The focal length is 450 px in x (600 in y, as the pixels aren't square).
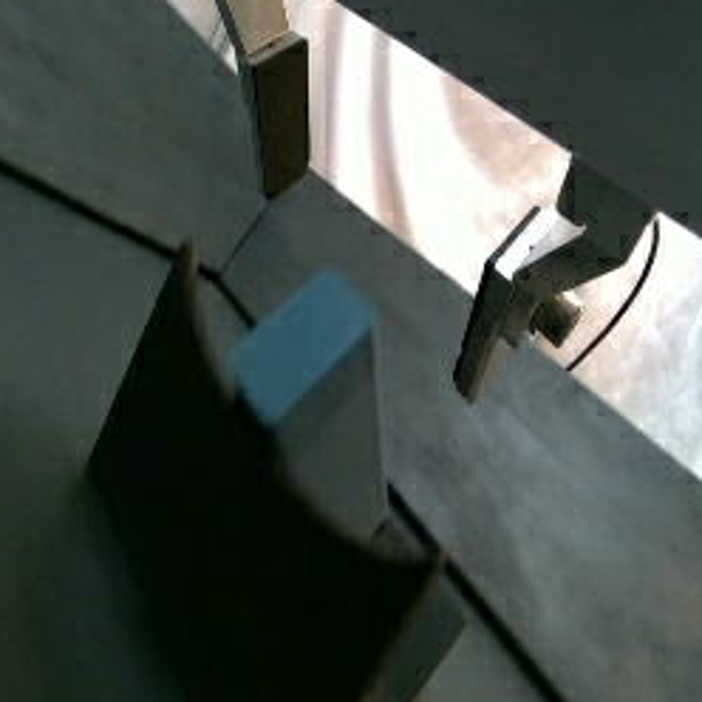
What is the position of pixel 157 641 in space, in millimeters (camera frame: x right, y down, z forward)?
(-59, 66, 132)

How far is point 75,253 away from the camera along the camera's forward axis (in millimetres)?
300

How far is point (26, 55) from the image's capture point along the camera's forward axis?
33.2cm

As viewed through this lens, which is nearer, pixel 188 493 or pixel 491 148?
pixel 188 493

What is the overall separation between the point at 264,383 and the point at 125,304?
0.706 ft

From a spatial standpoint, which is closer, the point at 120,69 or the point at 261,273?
the point at 120,69

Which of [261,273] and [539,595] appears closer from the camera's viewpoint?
[539,595]

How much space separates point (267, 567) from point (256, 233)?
0.449 m

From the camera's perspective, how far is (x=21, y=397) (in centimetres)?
16.8

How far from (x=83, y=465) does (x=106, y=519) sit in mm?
22

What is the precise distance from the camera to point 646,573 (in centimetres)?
31.3

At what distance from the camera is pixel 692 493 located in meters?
0.351

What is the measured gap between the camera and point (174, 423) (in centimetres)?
14.5

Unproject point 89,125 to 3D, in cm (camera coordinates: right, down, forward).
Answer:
(-22.4, -14.5, 37.0)

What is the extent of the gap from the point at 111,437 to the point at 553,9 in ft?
0.543

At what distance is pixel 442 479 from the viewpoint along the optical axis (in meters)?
0.348

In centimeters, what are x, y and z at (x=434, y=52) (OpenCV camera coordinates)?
(1.5, -4.0, 7.8)

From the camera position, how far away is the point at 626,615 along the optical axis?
0.972 feet

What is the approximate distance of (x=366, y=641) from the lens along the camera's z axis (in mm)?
101

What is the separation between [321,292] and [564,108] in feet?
0.275

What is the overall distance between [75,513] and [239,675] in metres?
0.073

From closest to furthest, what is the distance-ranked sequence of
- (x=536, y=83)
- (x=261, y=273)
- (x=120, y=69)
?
1. (x=536, y=83)
2. (x=120, y=69)
3. (x=261, y=273)

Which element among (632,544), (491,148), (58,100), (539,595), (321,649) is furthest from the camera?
(491,148)
